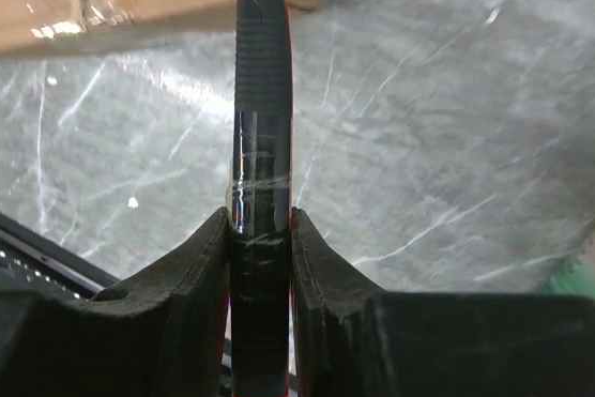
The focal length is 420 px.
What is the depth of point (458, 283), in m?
0.27
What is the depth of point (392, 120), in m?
0.25
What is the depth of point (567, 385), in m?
0.03
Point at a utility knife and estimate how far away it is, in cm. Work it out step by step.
Position in the image: (263, 94)
Edge pixels: (231, 174), (290, 174)
Span in pixels = 290 - 231 = 59 px
Actual span ≈ 1.7 cm
Depth = focal length · actual span / span in pixels = 420 · 1.7 / 59 = 12.1 cm
